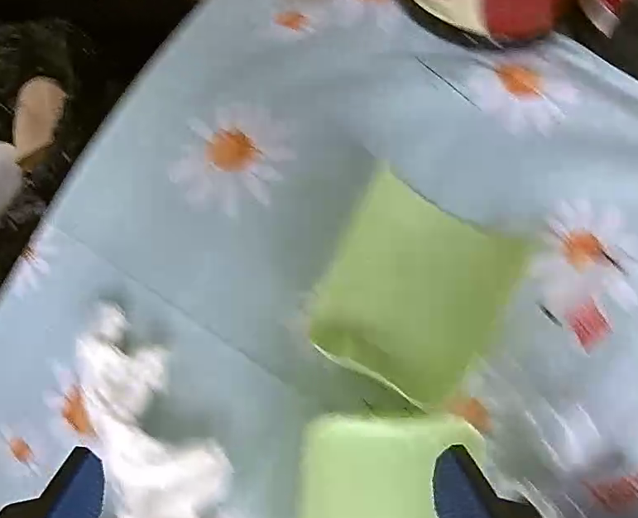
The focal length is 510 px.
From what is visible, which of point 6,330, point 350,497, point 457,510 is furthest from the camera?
point 6,330

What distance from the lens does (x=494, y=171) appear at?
0.772 ft

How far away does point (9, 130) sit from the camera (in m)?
0.47

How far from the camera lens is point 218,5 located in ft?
0.92

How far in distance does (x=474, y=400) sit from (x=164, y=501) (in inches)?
5.68

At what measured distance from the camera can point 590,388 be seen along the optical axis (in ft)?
0.67

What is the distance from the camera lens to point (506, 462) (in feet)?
0.66

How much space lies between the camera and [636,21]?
201 mm

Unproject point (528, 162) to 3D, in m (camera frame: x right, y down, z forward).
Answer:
(0.104, -0.050, 0.235)

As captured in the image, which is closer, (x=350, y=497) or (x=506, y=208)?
(x=350, y=497)

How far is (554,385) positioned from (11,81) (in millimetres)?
551

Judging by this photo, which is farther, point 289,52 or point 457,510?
point 289,52

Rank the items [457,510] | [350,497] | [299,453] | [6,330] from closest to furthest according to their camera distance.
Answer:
[457,510] → [350,497] → [299,453] → [6,330]

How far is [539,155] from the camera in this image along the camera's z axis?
0.771ft

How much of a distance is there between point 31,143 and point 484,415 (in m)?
0.43

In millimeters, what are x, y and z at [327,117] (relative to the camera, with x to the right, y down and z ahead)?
(5, -72, 252)

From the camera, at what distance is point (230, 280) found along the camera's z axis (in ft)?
0.78

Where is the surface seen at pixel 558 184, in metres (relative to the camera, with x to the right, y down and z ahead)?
(0.119, -0.039, 0.230)

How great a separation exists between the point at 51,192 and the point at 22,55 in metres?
0.21

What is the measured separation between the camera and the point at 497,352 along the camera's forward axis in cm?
21.5

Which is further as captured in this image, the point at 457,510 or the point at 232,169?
the point at 232,169

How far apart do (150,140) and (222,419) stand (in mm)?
152

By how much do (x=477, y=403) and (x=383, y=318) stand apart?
58 millimetres
